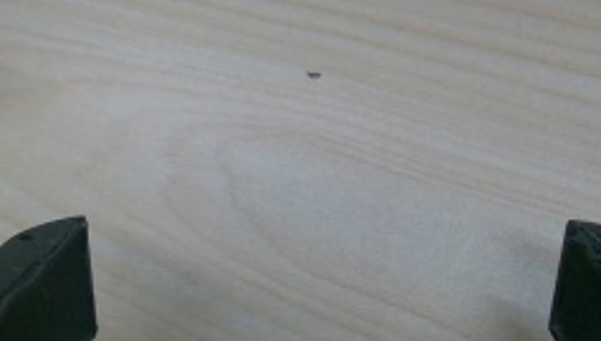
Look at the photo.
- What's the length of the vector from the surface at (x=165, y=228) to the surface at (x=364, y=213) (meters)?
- 0.043 meters.
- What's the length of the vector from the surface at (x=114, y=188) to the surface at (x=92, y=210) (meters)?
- 0.007 meters.
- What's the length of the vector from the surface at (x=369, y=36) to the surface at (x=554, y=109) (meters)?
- 0.048 meters.
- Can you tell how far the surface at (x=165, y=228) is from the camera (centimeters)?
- 11.8 centimeters.
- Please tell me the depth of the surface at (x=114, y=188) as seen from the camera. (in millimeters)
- 124 millimeters.
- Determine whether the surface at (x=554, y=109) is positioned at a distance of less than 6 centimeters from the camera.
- No.
